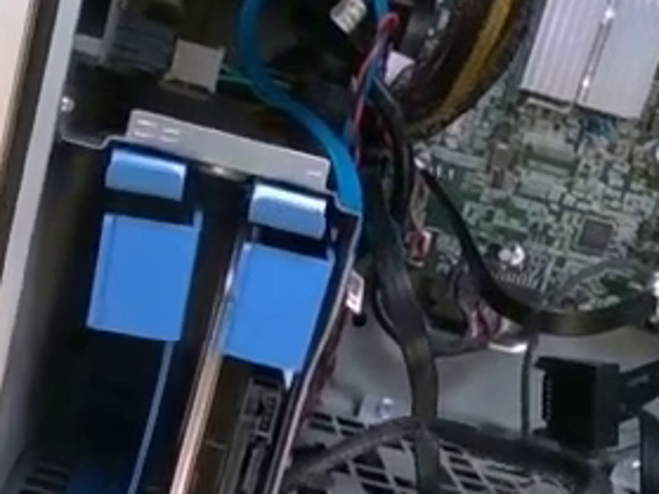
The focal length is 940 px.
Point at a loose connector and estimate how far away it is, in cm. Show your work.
Position in the image: (568, 398)
Edge pixels: (581, 360), (581, 452)
Apparent size = 452 - 360 = 92 px
Physical size: about 1.5 cm
Distance = focal length * physical size / apparent size = 940 * 1.5 / 92 = 15.3 cm
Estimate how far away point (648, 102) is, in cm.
32.5
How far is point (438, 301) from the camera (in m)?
0.34
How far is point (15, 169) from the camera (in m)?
0.19
